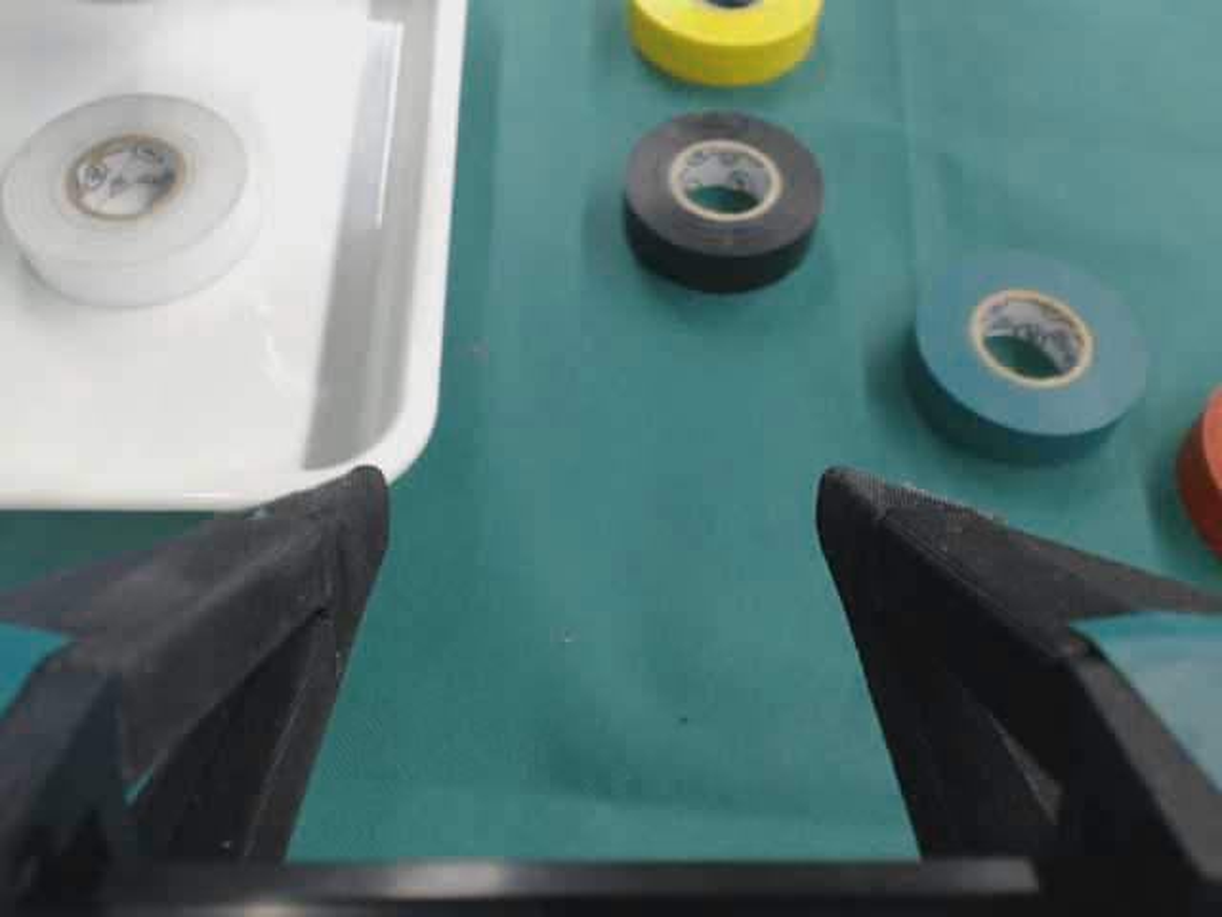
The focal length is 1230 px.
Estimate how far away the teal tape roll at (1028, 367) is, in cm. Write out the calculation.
True span ≈ 6.9 cm
Edges: (915, 342), (1146, 375)
Apparent span = √((1146 - 915)² + (375 - 342)²) = 233 px
Distance from the camera = focal length × true span / apparent span = 1230 × 6.9 / 233 = 36.4 cm
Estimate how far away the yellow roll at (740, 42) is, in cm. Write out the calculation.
True span ≈ 6.7 cm
Edges: (634, 42), (812, 42)
Apparent span = 812 - 634 = 178 px
Distance from the camera = focal length × true span / apparent span = 1230 × 6.7 / 178 = 46.3 cm
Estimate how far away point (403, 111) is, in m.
0.429
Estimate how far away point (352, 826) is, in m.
0.302
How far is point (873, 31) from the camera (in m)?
0.481
